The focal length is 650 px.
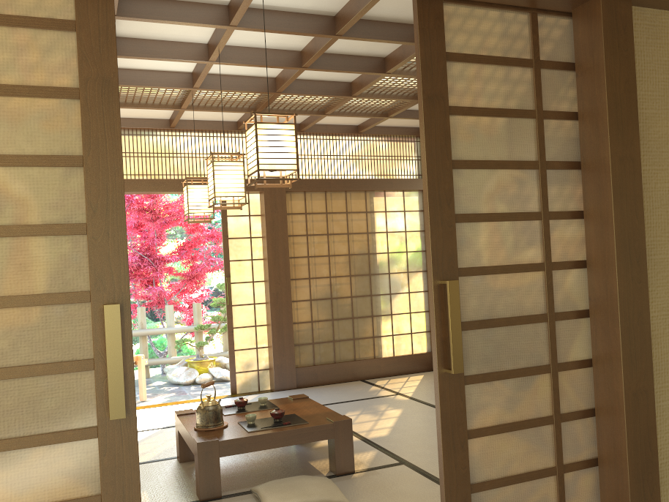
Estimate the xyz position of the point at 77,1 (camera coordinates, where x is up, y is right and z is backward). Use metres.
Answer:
(0.66, -0.68, -1.75)

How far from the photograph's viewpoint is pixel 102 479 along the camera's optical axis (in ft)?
5.65

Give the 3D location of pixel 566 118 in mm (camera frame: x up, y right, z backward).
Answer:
(480, 838, -2337)

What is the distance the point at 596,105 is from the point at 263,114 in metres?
1.70

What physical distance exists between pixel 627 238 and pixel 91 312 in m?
1.72

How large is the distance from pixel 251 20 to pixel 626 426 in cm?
327

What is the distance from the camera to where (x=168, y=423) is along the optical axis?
594cm

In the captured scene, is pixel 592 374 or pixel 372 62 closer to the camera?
pixel 592 374

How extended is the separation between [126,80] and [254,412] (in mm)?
2828

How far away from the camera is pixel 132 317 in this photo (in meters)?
10.6

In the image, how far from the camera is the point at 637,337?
2.19 meters

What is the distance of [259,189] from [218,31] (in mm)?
2901

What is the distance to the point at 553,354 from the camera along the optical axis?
227 cm

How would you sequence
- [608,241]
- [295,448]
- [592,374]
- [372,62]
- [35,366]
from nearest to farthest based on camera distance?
[35,366], [608,241], [592,374], [295,448], [372,62]

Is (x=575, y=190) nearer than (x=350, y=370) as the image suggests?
Yes

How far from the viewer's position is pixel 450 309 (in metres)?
2.07

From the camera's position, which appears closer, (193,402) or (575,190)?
(575,190)

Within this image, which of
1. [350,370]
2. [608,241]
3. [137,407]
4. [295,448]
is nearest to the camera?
[608,241]

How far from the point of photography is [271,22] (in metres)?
4.23

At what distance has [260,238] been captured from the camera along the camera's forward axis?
24.3ft

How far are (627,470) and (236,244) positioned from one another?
18.4 feet

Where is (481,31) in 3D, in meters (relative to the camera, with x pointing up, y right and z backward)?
(0.75, 0.51, -2.22)

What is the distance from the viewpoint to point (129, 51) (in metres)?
4.60
